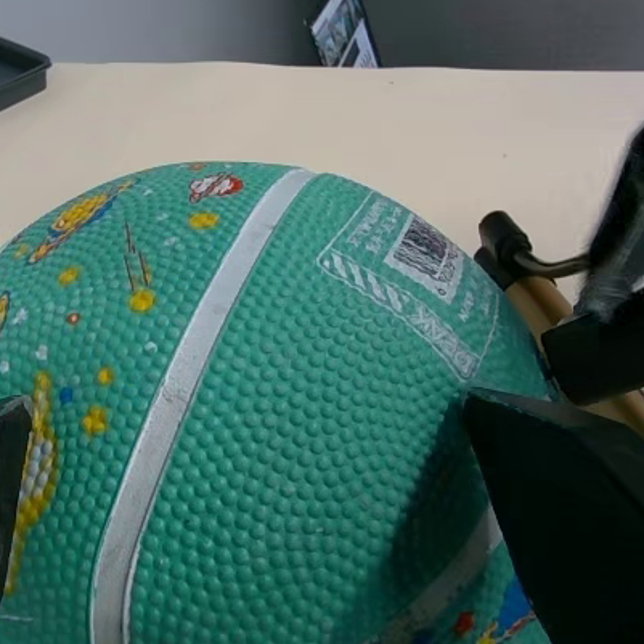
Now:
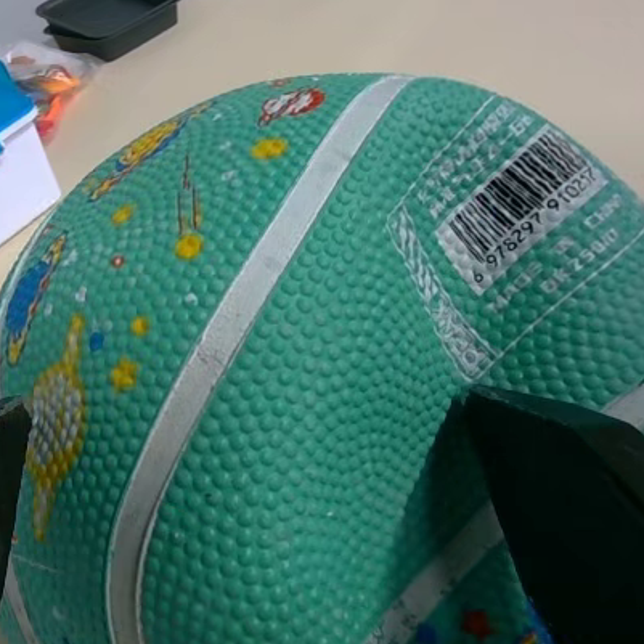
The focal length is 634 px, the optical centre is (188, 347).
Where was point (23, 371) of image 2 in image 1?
out of view
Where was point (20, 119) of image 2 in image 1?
out of view
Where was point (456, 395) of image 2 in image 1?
on the gripper
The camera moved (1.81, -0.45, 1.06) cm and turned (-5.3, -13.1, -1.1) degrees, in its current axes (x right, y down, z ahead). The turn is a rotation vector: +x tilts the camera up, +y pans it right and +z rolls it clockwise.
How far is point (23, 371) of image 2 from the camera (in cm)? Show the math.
In image 1: out of view, so can't triangulate
Depth ≈ 10.8 cm
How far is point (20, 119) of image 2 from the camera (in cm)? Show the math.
In image 1: out of view, so can't triangulate
Depth ≈ 38.8 cm
